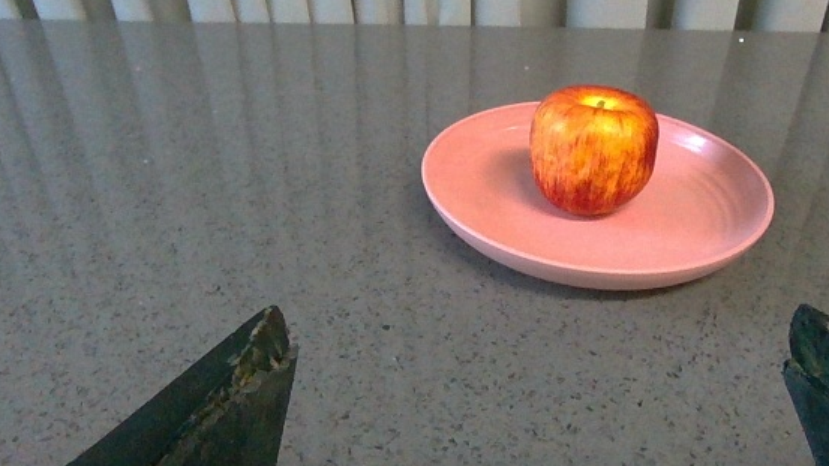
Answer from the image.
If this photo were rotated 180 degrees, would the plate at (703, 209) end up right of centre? No
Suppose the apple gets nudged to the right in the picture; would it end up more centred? No
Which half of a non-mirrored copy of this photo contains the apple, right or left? Right
